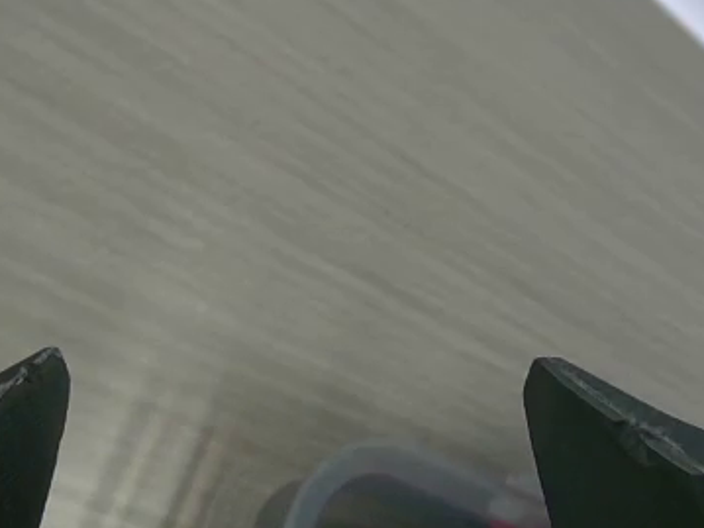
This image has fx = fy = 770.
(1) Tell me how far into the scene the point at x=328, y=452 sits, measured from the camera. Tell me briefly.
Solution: In camera coordinates, the point at x=328, y=452 has a depth of 39.3 cm.
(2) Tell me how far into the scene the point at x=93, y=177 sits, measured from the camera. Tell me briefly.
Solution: In camera coordinates, the point at x=93, y=177 has a depth of 34.8 cm.
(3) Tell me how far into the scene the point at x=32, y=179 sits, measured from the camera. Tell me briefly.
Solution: In camera coordinates, the point at x=32, y=179 has a depth of 33.3 cm.
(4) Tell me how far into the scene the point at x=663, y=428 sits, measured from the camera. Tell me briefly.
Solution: In camera coordinates, the point at x=663, y=428 has a depth of 10.4 cm.
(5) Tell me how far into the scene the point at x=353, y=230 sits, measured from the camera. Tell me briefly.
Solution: In camera coordinates, the point at x=353, y=230 has a depth of 42.0 cm.
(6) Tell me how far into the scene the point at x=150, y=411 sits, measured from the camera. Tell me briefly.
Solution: In camera coordinates, the point at x=150, y=411 has a depth of 34.7 cm.
